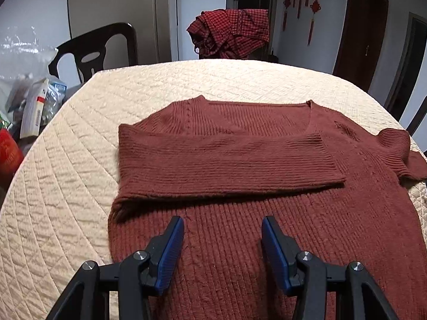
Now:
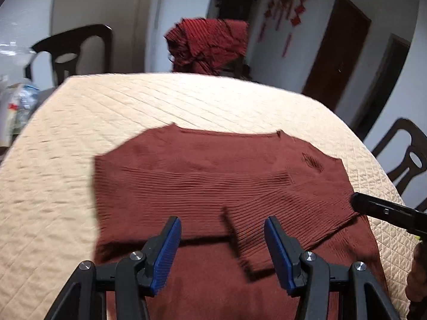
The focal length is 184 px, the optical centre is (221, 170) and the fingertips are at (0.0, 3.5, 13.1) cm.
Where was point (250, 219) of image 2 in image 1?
[280, 177]
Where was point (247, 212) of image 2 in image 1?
[277, 170]
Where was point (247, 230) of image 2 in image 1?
[276, 187]
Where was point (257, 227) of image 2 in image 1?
[286, 186]
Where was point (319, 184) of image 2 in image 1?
[354, 149]
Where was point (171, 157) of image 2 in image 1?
[198, 124]
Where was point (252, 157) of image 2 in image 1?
[282, 123]
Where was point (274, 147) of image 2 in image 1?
[305, 115]
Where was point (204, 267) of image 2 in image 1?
[229, 224]
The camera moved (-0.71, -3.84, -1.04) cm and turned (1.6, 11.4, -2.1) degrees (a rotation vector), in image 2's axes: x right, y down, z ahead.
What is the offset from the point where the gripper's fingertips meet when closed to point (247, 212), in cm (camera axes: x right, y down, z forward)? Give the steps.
Match in image 1: (277, 170)
Lens distortion: small
With the camera's turn undone = (277, 170) rotated by (-1.6, -11.4, 2.1) degrees = (239, 176)
Shift in y = 176 - 212 = -36 px
Pixels from centre = 176 - 170 = 6 px
Depth = (focal length × move down - pixels from centre × move ahead) / shift = (184 × (-3.84) - 6 × (-1.04)) / (-36) = (-706.56 - (-6.24)) / (-36) = -700.32 / (-36) = 19.5 cm
Right of the camera ≈ 2.9 cm
Down from the camera ≈ 4.5 cm
Offset = (right, down, depth) - fingertips = (2.9, 4.5, 19.5) - (0.0, 3.5, 13.1) = (2.9, 1.0, 6.4) cm
Is that point where the fingertips would close? no
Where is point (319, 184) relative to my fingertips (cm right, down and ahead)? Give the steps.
Match in image 1: (354, 149)
Lens distortion: too large to triangulate
Estimated depth ≈ 24.9 cm
Right of the camera ≈ 14.8 cm
Down from the camera ≈ 2.1 cm
Offset = (right, down, depth) - fingertips = (14.8, 2.1, 24.9) - (0.0, 3.5, 13.1) = (14.8, -1.4, 11.8) cm
Is that point where the fingertips would close? no
